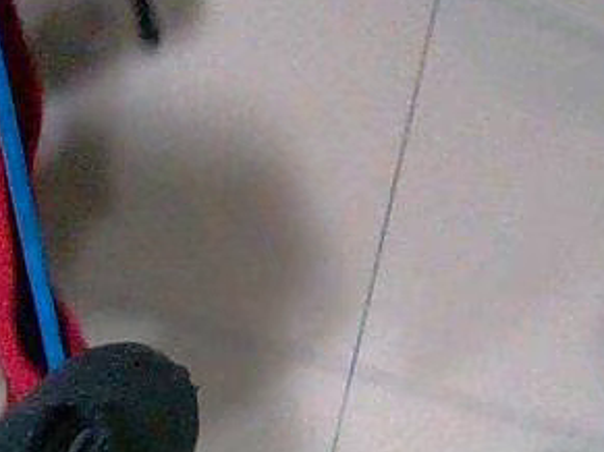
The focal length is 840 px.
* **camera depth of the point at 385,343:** 897mm
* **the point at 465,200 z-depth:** 974mm
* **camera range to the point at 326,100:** 986mm
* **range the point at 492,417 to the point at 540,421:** 58mm
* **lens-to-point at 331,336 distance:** 890mm
